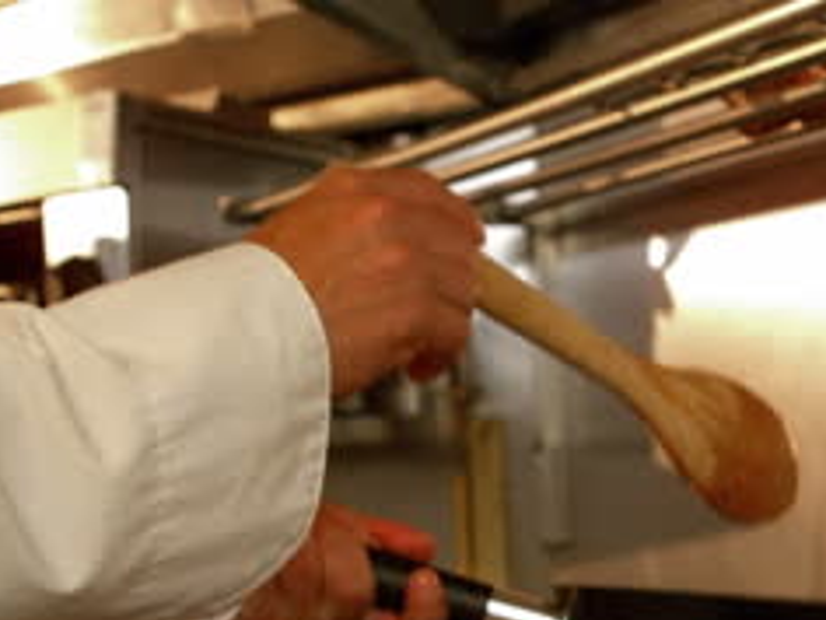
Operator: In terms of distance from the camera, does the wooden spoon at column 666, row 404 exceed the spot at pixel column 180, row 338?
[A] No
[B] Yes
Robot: B
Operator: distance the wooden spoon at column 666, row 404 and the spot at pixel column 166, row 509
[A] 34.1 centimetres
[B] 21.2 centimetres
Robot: A
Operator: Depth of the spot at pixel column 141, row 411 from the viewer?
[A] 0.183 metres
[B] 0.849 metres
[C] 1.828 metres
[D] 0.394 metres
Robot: B
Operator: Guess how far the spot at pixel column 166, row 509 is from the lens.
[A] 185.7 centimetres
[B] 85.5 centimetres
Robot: B
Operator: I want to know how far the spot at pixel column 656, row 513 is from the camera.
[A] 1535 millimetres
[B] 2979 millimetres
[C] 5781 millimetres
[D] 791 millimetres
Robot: A
